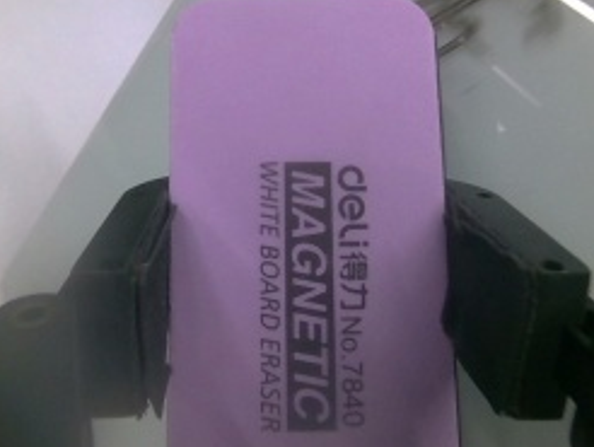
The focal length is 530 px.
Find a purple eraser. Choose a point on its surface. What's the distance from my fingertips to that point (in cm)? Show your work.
Where the fingertips would meet: at (298, 226), depth ≈ 11.2 cm
Purple eraser: at (312, 361), depth ≈ 7.9 cm
Ahead = object depth - fingertip depth = 7.9 - 11.2 = -3.3 cm
Right of the fingertips ≈ 0.0 cm
Down from the fingertips ≈ 1.8 cm
Straight-line distance = √(ahead² + right² + down²) = √((-3.3)² + 0.0² + 1.8²) = 3.8 cm
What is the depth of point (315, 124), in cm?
8.6
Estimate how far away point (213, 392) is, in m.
0.080
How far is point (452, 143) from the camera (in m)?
0.114
